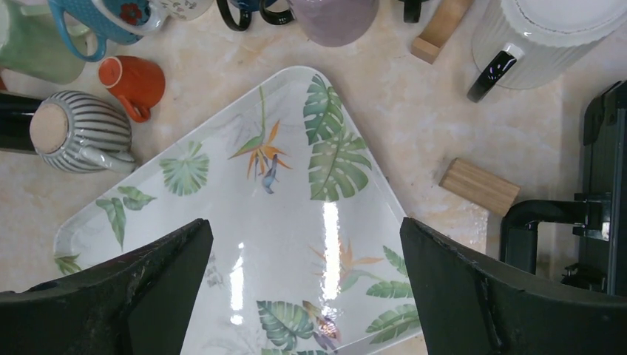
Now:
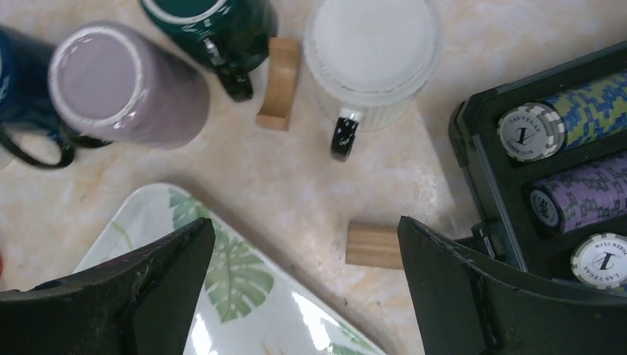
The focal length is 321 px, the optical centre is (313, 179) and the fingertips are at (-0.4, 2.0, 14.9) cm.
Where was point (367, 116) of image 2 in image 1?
[524, 59]
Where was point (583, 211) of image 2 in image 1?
out of view
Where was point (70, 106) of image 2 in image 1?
out of view
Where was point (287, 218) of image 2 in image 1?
[400, 137]
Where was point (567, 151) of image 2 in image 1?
out of view
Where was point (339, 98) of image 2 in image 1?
[515, 28]
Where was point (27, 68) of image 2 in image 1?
out of view
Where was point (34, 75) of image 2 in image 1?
out of view
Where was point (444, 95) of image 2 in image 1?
[595, 80]
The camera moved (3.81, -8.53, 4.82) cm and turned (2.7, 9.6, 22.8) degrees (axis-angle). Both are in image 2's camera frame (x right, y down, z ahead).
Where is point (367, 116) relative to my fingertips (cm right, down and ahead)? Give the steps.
In image 1: (524, 59)
Lens distortion: small
Without the rotation = (524, 59) rotated by (-2.7, -9.6, -22.8) degrees = (400, 29)
Disparity in y = 29 - 116 = -87 px
Pixels from centre = 29 - 179 = -150 px
Depth = (focal length * move down - pixels from centre * move ahead) / disparity = (321 * (-8.53) - (-150) * 4.82) / (-87) = (-2738.13 - (-723)) / (-87) = -2015.13 / (-87) = 23.2 cm
Right of the camera = (x - centre x) * depth / focal length = (367 - 313) * 23.2 / 321 = 3.9 cm
Down from the camera = (y - centre y) * depth / focal length = (116 - 179) * 23.2 / 321 = -4.6 cm
From the fingertips = (right, down, depth) - fingertips = (3.9, -4.6, 23.2) - (-0.4, 2.0, 14.9) = (4.3, -6.6, 8.3) cm
Would the fingertips close on that exact spot? no
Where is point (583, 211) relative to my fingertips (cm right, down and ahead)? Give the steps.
In image 1: out of view, so can't triangulate
Depth by eye ≈ 20.3 cm
Right of the camera ≈ 17.3 cm
Down from the camera ≈ 2.1 cm
From the fingertips = (right, down, depth) - fingertips = (17.3, 2.1, 20.3) - (-0.4, 2.0, 14.9) = (17.7, 0.1, 5.4) cm
Would the fingertips close on that exact spot? no
